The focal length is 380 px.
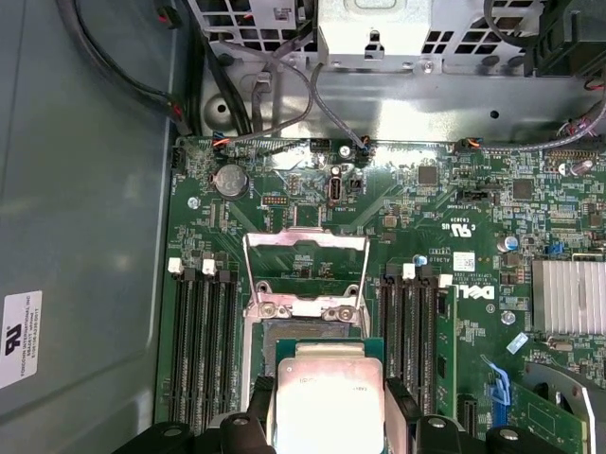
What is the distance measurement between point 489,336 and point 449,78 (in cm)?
17.0

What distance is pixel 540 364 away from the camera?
0.186 m

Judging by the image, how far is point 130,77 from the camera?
17.5 cm

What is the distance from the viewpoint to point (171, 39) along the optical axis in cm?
23.8

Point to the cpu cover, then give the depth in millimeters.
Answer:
[308, 307], 222 millimeters

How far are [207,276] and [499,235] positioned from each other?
17.9 cm

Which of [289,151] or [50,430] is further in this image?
[289,151]

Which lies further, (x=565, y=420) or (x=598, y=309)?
(x=598, y=309)

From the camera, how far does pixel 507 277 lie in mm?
224

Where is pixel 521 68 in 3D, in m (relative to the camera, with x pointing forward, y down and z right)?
(0.252, -0.111, 0.149)

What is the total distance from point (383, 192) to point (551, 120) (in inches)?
4.95

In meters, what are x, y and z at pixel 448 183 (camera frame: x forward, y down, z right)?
(0.232, -0.031, 0.091)

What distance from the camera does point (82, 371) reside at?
0.161m

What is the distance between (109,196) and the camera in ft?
0.581

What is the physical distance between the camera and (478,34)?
223 mm

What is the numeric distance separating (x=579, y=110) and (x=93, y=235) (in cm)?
29.9

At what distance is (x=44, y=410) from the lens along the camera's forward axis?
0.139 metres

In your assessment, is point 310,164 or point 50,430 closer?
point 50,430
